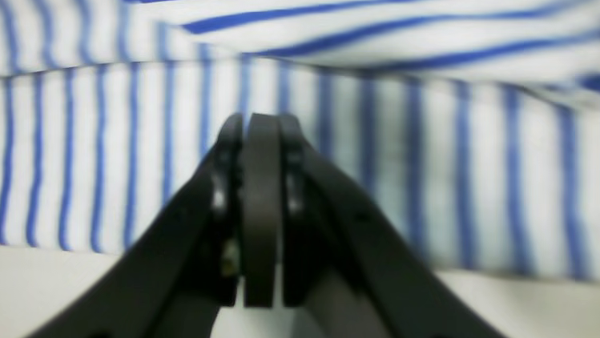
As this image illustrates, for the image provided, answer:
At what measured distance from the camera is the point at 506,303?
179 mm

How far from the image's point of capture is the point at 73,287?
0.209 m

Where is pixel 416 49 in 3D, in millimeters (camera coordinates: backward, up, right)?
(-181, 48, 46)

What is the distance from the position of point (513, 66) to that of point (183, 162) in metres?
0.142

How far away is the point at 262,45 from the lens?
0.630 feet

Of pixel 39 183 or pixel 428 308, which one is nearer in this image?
pixel 428 308

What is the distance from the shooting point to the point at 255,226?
3.43 inches

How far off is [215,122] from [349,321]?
13.8cm

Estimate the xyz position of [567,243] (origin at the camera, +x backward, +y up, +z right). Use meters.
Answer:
(-0.177, -0.029, 0.103)

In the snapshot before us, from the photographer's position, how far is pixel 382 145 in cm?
18.7

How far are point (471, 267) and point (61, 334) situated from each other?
162mm

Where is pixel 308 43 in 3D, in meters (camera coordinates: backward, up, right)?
(-0.189, 0.053, 0.003)

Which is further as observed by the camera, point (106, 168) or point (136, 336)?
point (106, 168)

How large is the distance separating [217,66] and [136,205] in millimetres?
74

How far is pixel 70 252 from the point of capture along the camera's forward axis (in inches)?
8.26

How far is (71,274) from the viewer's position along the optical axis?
0.688 ft

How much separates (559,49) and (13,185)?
252mm

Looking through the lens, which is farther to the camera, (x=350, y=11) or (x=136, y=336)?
(x=350, y=11)

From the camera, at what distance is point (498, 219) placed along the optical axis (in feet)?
0.592

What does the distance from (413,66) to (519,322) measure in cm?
11.0

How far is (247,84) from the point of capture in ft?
0.645
